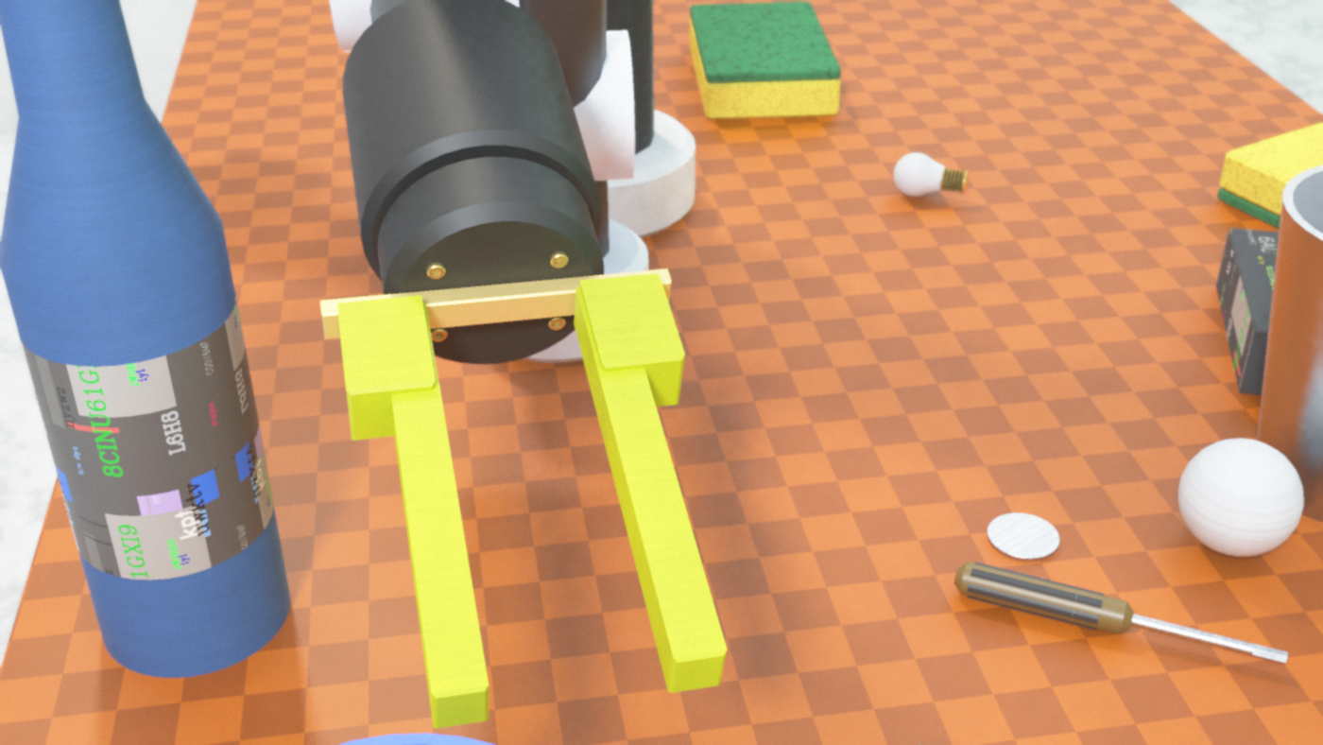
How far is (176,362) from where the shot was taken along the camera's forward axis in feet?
1.355

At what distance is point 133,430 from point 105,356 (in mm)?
25

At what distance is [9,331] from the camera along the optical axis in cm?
241.7

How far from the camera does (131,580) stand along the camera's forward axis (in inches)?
17.58

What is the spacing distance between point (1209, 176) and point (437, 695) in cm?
57.8

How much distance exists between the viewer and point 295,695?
0.461m

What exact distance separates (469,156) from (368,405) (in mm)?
79

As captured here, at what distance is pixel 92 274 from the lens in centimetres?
39.2

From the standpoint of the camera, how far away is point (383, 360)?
0.387m

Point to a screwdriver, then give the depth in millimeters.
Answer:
(1083, 607), 479 millimeters

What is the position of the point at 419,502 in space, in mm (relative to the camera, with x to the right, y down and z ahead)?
(-58, 31, 360)

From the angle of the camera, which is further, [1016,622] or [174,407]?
[1016,622]

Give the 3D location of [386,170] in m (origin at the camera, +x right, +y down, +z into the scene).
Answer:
(-0.077, -0.056, 0.419)

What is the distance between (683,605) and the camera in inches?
13.60

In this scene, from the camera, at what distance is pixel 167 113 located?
0.843m

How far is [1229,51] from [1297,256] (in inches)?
18.67

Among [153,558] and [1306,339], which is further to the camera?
[1306,339]

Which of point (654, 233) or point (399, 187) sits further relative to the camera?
point (654, 233)

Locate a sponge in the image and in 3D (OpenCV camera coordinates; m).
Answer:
[763, 60], at (0.056, -0.173, 0.832)
